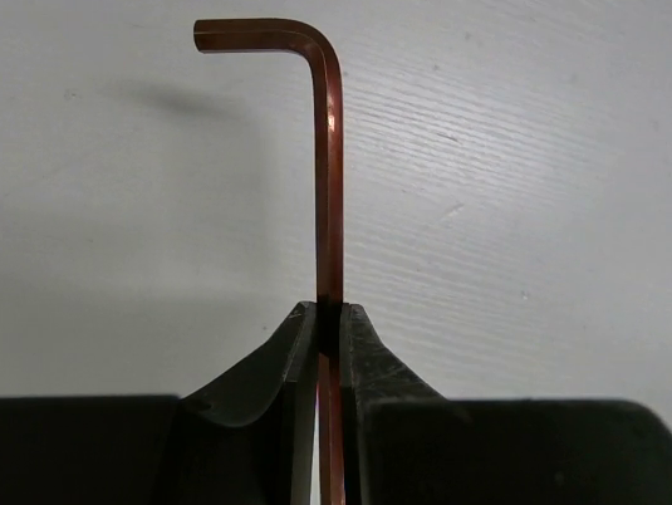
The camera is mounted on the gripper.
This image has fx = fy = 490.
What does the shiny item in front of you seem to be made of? Metal
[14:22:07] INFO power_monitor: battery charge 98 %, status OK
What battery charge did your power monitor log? 98 %
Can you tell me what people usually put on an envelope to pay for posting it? A postage stamp
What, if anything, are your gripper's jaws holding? They are holding a reddish-brown L-shaped hex key.
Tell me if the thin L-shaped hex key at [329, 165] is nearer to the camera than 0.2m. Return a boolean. true
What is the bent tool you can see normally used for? Turning hex socket screws
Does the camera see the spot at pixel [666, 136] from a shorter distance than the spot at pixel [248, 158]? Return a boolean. false
